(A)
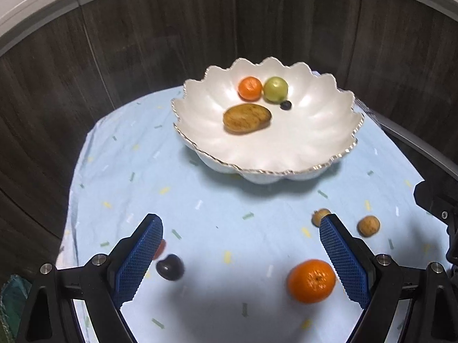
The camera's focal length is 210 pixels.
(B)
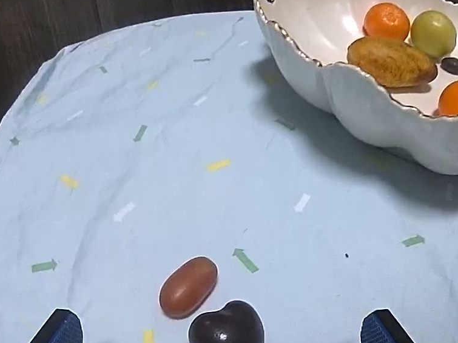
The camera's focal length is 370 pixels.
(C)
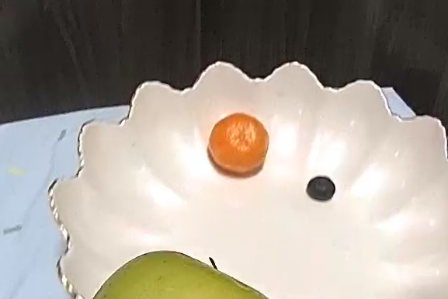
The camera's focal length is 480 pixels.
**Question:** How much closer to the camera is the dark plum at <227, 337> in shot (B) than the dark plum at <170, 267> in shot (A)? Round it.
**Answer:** 6 centimeters

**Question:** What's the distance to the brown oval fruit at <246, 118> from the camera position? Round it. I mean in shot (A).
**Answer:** 32 centimeters

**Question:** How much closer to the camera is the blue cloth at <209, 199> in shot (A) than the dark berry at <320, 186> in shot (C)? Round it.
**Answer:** 8 centimeters

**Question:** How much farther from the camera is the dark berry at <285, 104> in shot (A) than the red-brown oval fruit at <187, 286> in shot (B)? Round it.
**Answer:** 22 centimeters

